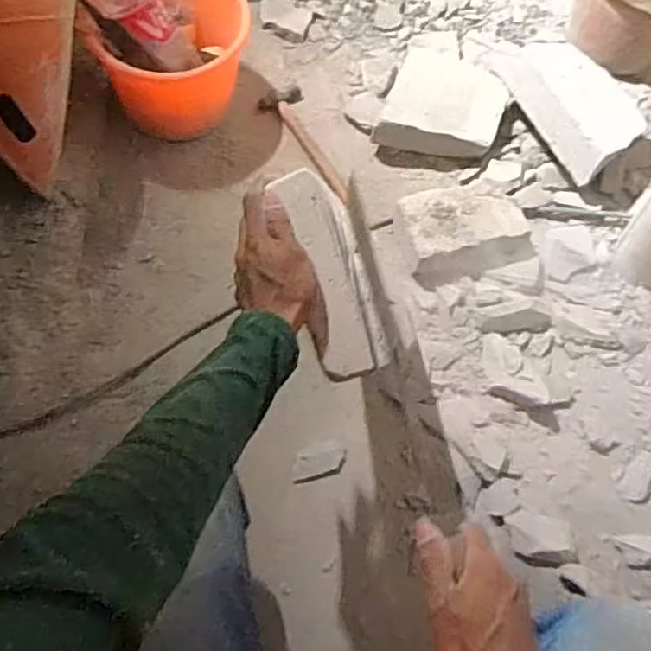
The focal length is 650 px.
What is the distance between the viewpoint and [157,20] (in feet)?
3.323

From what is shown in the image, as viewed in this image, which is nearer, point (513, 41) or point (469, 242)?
point (469, 242)

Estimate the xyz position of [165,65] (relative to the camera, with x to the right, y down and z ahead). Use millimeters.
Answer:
(-271, -442, 1058)

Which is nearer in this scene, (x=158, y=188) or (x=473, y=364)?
(x=473, y=364)

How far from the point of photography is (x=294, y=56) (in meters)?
1.286

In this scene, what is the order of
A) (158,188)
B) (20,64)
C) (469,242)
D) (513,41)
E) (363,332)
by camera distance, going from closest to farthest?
(363,332) → (20,64) → (469,242) → (158,188) → (513,41)

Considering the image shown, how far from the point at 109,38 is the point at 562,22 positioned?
96.5 centimetres

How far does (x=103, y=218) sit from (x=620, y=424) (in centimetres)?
87.2

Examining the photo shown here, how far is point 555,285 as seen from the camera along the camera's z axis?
1.096 meters

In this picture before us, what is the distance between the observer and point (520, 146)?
1.184 meters

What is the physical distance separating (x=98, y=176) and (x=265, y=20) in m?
0.521

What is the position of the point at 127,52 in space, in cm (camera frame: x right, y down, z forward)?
(-33.3, -46.0, 104.7)

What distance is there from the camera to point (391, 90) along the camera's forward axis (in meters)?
1.177

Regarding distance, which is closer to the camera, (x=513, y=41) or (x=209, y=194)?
(x=209, y=194)

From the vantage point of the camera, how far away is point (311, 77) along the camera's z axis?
126.0 cm

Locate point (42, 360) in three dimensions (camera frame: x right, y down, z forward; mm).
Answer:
(-397, 45, 936)

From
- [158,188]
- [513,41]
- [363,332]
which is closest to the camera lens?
[363,332]

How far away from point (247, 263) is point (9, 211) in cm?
56.9

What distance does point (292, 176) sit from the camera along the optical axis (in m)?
0.616

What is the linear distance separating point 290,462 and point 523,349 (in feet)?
1.305

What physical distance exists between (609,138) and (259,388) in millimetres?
844

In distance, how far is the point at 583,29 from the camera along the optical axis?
3.988 ft

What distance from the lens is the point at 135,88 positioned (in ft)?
3.655
